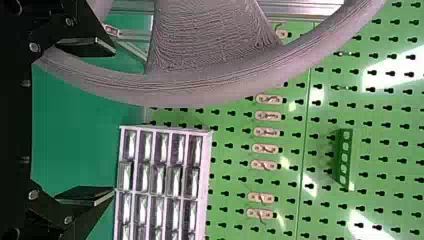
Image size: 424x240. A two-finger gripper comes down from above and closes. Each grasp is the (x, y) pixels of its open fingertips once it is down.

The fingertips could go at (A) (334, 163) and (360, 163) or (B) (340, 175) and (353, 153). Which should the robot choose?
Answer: A

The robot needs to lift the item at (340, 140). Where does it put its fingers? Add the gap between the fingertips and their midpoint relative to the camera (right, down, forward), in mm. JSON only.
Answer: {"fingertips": [[333, 158], [361, 158]], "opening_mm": 76, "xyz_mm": [371, 101, 592]}

